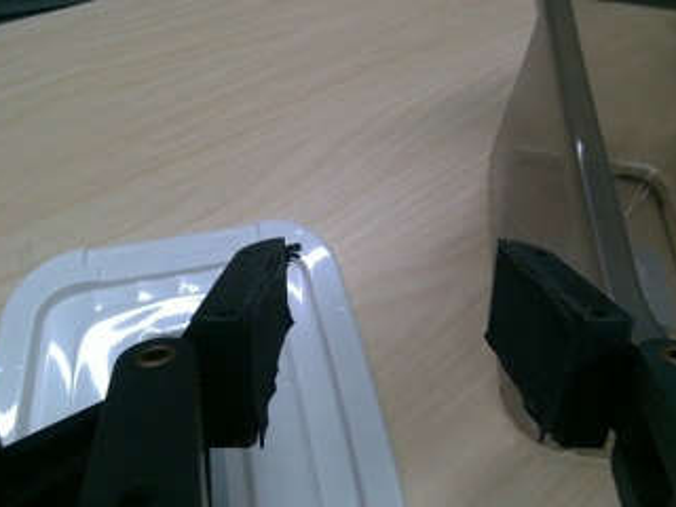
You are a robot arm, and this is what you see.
(1) Estimate the camera's range to the tabletop at pixel 167,127. Roughly is fine. Reply in plain English.
Solution: Measured from the camera, the tabletop at pixel 167,127 is 12 inches away.
(2) the depth at the white plastic lid at pixel 98,317? Roughly is fine. Reply in plain English.
Solution: The picture puts the white plastic lid at pixel 98,317 at a depth of 9 inches.
(3) What's the range from the camera to point 195,370? Roughly is fine. Reply in plain English.
Solution: The range from the camera to point 195,370 is 3 inches.
(4) How much distance separates the camera from point 573,58? Roughly is fine. Reply in plain English.
Solution: Relative to the camera, point 573,58 sits at a depth of 6 inches.
